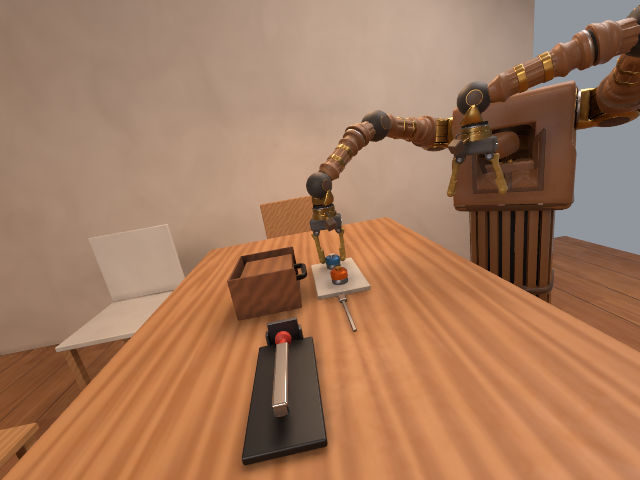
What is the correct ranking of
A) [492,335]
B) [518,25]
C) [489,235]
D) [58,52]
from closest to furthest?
[492,335], [489,235], [58,52], [518,25]

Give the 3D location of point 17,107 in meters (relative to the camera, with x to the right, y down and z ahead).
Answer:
(-1.958, -0.858, 1.865)

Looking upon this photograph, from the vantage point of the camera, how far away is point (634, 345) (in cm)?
133.5

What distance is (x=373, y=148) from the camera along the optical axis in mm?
2166

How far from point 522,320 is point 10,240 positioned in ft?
9.870

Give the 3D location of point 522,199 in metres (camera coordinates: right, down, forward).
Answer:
(0.638, -0.128, 0.908)

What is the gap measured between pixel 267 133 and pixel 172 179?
2.493ft

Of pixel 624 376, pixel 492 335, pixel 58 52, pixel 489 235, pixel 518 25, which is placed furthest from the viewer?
pixel 518 25

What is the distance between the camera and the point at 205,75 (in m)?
1.930

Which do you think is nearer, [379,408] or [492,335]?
[379,408]

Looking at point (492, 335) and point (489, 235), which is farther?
point (489, 235)

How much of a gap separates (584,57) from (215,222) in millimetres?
2097

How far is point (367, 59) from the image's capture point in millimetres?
2009

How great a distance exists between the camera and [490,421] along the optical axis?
0.333 meters

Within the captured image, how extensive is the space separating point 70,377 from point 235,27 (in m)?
2.488

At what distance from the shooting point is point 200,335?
624 mm

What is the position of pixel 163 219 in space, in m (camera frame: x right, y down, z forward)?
(-1.161, -0.152, 2.137)

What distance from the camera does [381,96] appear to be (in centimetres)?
208.0

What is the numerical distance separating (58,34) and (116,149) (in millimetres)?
717

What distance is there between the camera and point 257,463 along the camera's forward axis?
1.087ft

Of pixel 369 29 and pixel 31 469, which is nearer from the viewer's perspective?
pixel 31 469

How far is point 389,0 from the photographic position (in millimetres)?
1932

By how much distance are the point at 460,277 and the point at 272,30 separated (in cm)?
202.2
